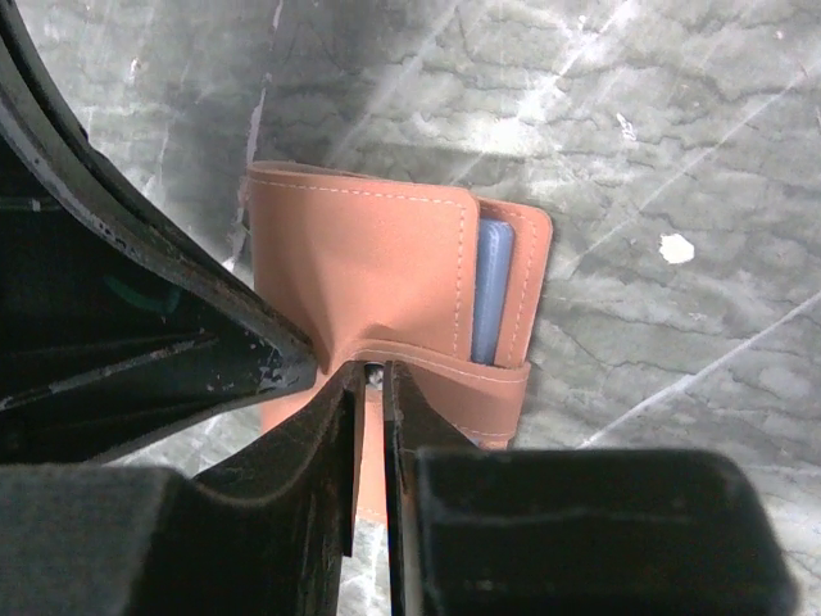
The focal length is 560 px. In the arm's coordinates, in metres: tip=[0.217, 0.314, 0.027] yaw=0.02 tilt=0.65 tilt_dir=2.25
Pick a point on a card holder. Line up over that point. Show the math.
Card holder: pixel (361, 240)
Where the gripper would land: (408, 343)
Error right in the image ≈ -0.007 m
Error up in the image ≈ 0.034 m
Image right, in the arm's axes = (cos(yaw), sin(yaw)) = (cos(0.02), sin(0.02)) = (1.000, 0.020)
Image up, in the arm's axes = (-sin(yaw), cos(yaw)) = (-0.020, 1.000)
Move = error right × image right + error up × image up = -0.007 × (1.000, 0.020) + 0.034 × (-0.020, 1.000) = (-0.008, 0.034) m
Goal = tip + move = (0.217, 0.314) + (-0.008, 0.034) = (0.209, 0.348) m
Length of the move = √((-0.008)² + 0.034²) = 0.035 m
Lined up to begin with (within 0.02 m)? 0.035 ≥ 0.02, so no
